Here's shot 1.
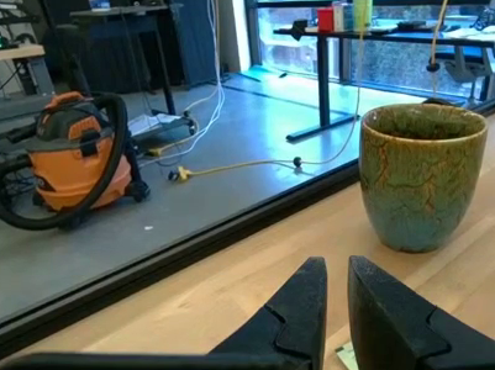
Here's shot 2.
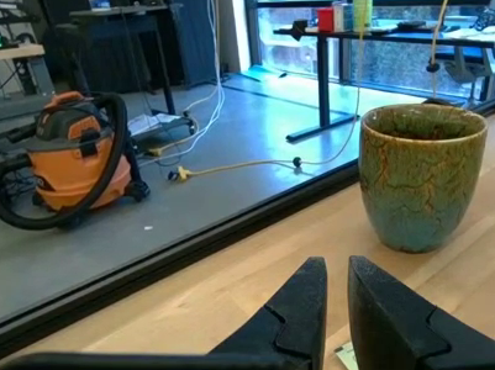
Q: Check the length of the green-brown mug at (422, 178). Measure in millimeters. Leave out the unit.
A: 138
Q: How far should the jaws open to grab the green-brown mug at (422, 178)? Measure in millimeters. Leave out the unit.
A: 93
